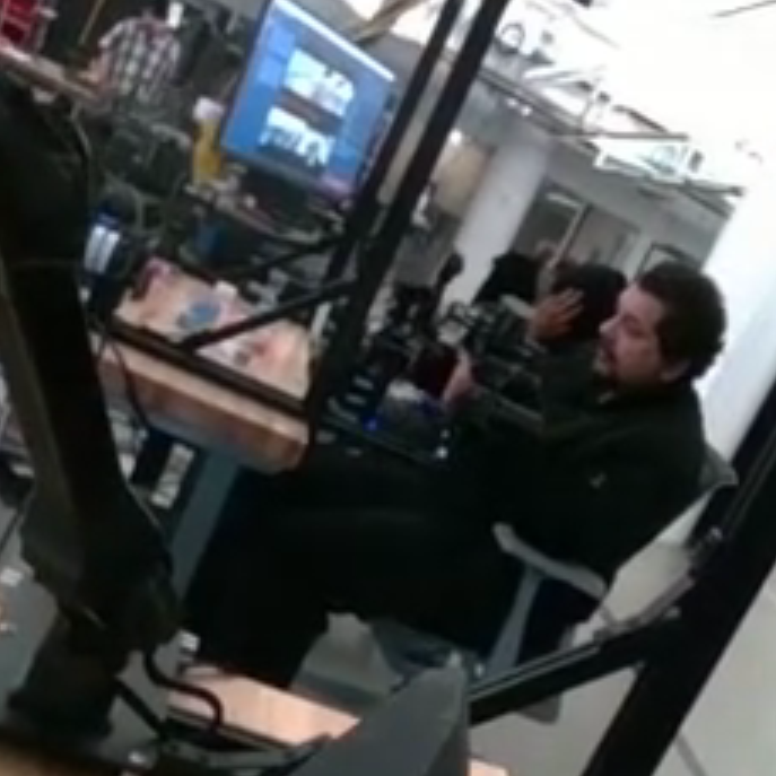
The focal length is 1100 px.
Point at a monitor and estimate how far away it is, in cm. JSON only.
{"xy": [310, 96], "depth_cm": 288.4}
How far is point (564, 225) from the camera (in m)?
5.08
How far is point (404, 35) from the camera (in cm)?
458.3
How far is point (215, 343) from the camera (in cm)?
193.6
